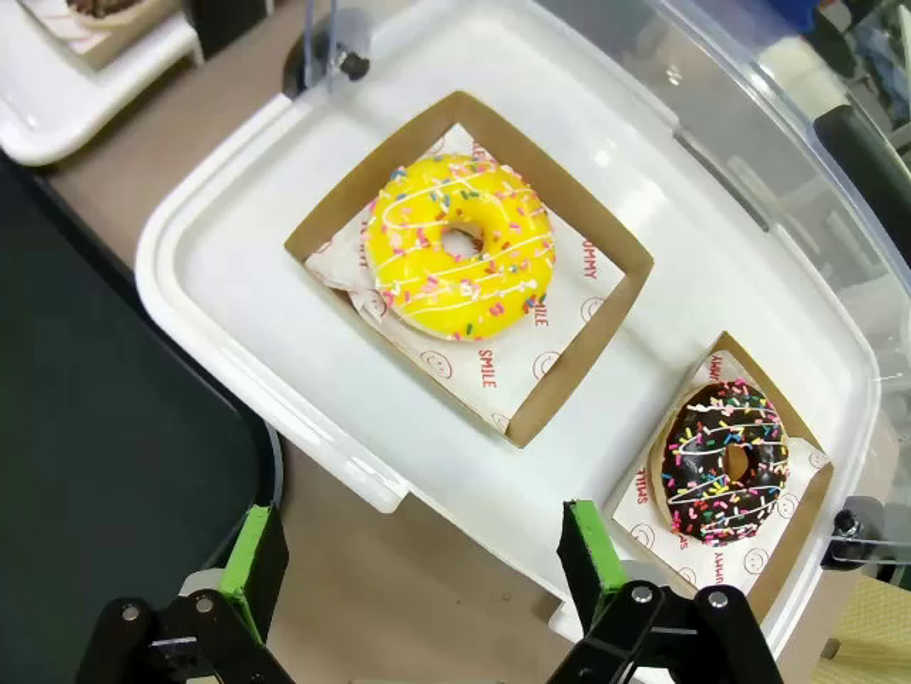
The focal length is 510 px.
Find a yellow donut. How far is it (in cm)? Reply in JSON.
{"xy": [453, 298], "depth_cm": 22.6}
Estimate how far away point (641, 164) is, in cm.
30.9
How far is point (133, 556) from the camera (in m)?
0.207
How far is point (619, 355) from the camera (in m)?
0.282
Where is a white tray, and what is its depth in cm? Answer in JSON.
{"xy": [222, 285], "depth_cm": 23.2}
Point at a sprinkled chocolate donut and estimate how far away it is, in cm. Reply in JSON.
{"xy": [716, 506], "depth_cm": 23.9}
